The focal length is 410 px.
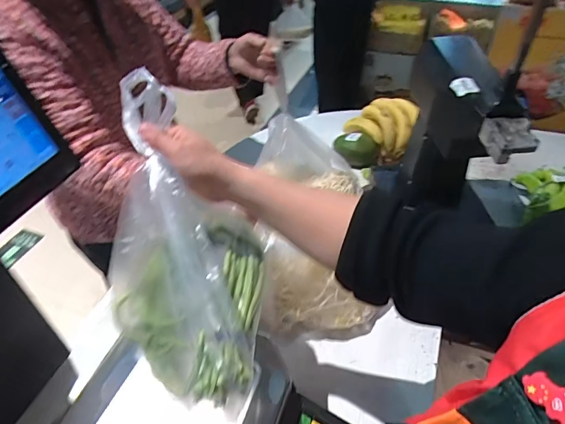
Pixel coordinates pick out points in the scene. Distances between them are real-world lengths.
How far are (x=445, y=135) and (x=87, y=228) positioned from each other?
0.78m

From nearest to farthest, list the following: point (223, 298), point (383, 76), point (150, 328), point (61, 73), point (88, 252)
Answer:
point (223, 298) → point (150, 328) → point (61, 73) → point (88, 252) → point (383, 76)

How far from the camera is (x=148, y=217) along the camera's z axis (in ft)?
1.47

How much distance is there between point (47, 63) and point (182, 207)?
16.91 inches

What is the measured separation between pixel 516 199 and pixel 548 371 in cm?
77.6

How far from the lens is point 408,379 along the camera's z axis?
669mm

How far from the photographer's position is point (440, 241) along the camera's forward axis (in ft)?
1.28

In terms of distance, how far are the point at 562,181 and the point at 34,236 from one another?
209.5 cm

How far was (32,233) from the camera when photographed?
1944 millimetres

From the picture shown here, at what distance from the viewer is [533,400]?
220 mm

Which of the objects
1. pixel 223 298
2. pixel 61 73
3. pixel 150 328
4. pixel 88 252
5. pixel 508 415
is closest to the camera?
pixel 508 415

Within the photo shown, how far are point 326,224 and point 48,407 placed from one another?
40.7 cm

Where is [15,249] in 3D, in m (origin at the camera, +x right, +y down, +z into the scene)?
(-1.270, 0.179, 1.943)

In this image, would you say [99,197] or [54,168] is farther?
[99,197]

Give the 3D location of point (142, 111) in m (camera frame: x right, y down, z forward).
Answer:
(-0.157, -0.114, 0.460)

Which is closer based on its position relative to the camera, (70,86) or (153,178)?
(153,178)

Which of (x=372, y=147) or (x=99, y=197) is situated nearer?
(x=99, y=197)

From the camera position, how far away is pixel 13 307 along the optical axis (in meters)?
0.49

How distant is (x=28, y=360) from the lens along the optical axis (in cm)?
53.3

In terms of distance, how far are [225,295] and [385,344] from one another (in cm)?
38.8

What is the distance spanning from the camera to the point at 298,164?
2.887ft

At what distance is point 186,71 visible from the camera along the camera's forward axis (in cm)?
92.6

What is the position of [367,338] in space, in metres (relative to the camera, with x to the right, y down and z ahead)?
(0.147, 0.220, 0.708)
